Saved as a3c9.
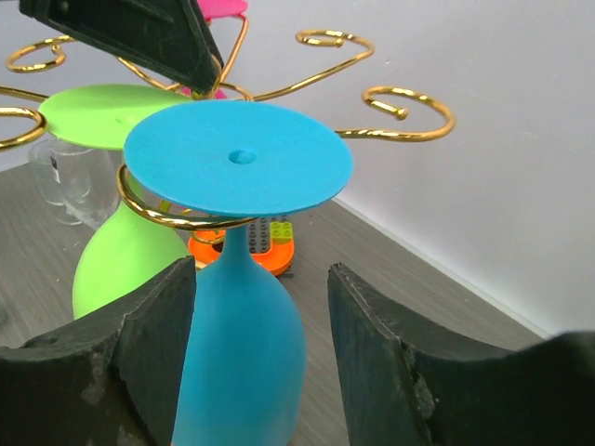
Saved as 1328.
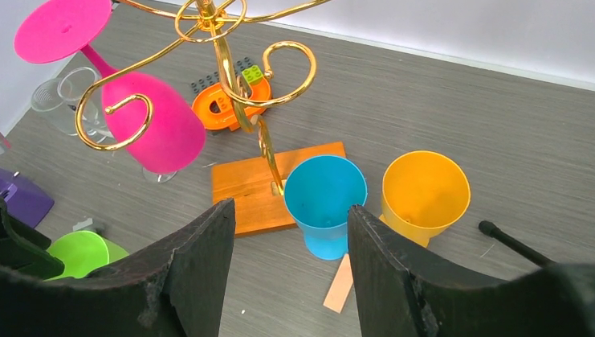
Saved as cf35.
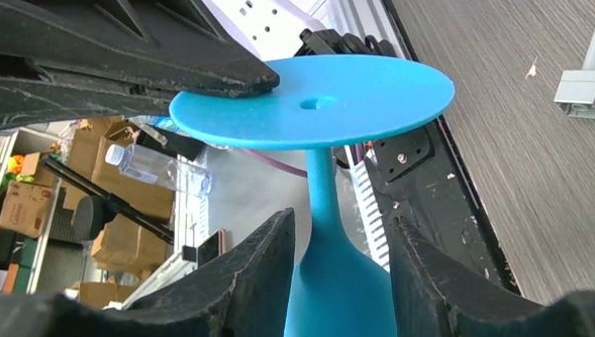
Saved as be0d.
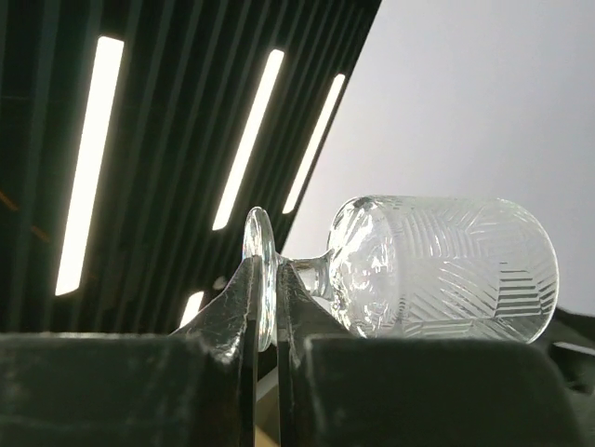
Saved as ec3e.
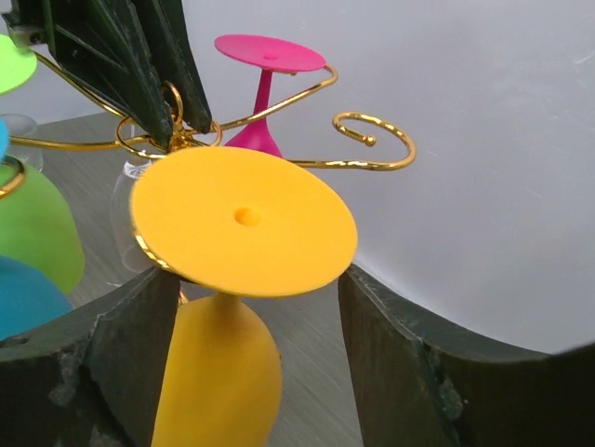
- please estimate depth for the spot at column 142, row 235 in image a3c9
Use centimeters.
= 20.9
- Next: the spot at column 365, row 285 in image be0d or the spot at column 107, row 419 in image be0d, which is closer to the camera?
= spot at column 107, row 419 in image be0d
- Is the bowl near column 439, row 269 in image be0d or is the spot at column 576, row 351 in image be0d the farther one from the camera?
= spot at column 576, row 351 in image be0d
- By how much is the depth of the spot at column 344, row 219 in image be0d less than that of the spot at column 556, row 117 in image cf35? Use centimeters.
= 19.3
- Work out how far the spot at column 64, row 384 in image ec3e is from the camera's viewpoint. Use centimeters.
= 6.3
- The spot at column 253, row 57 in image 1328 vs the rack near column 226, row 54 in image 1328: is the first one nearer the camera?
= nope
